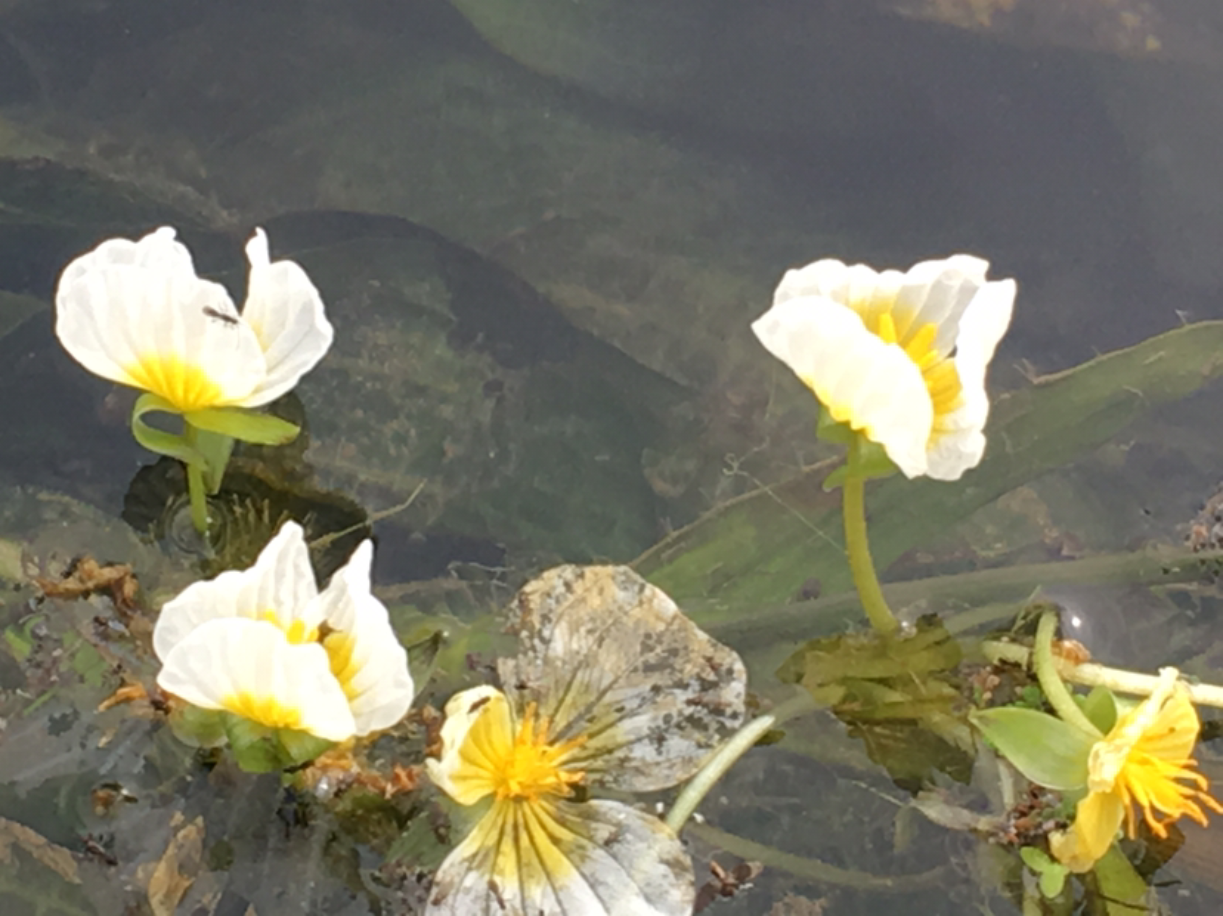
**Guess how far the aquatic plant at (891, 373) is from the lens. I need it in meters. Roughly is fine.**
0.25 meters.

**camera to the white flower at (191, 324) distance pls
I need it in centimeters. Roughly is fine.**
26 centimeters from the camera.

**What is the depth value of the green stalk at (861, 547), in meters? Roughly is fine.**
The camera is 0.29 meters from the green stalk at (861, 547).

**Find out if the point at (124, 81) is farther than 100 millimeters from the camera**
yes

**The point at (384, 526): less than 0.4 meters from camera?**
yes

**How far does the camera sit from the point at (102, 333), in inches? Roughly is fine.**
The depth is 10 inches.

